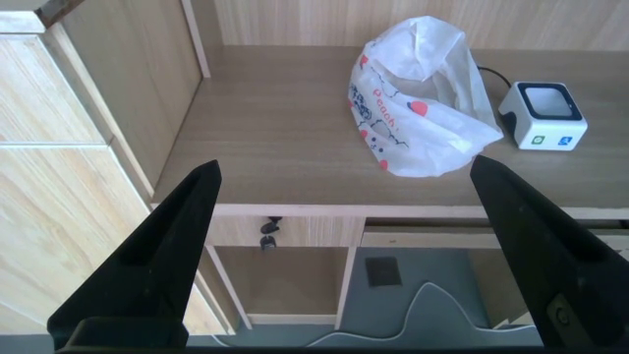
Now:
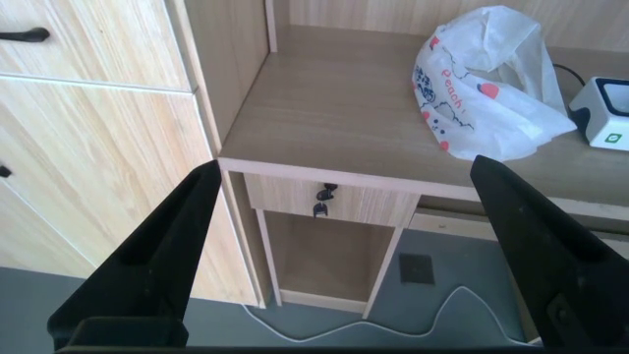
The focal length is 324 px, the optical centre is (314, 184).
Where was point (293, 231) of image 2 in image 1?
[255, 251]
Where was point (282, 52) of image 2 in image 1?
[216, 77]
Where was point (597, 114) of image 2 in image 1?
[521, 118]
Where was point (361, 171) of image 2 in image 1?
[301, 202]
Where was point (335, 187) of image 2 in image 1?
[280, 218]
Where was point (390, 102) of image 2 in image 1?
[329, 122]
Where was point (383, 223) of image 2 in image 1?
[335, 245]
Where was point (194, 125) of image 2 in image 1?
[116, 175]
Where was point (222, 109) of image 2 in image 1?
[149, 152]
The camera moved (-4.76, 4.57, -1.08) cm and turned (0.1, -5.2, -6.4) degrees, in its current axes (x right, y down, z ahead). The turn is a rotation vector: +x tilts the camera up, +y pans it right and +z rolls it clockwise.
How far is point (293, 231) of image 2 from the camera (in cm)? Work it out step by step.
Same point in image 1: (255, 251)
Lens distortion: small
Without the rotation = (255, 251) rotated by (-0.1, 5.2, 6.4) degrees = (278, 245)
Shift in x = 278 - 293 = -15 px
Pixels from centre = 278 - 314 = -36 px
Depth = (focal length × move right - pixels from centre × move ahead) / shift = (324 × (-4.76) - (-36) × (-1.08)) / (-15) = (-1542.24 - 38.88) / (-15) = -1581.12 / (-15) = 105.4 cm
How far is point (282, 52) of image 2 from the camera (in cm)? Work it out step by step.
Same point in image 1: (216, 77)
Lens distortion: small
Without the rotation = (216, 77) rotated by (-0.1, 5.2, 6.4) degrees = (259, 71)
Shift in x = 259 - 282 = -23 px
Pixels from centre = 259 - 314 = -55 px
Depth = (focal length × move right - pixels from centre × move ahead) / shift = (324 × (-4.76) - (-55) × (-1.08)) / (-23) = (-1542.24 - 59.4) / (-23) = -1601.64 / (-23) = 69.6 cm
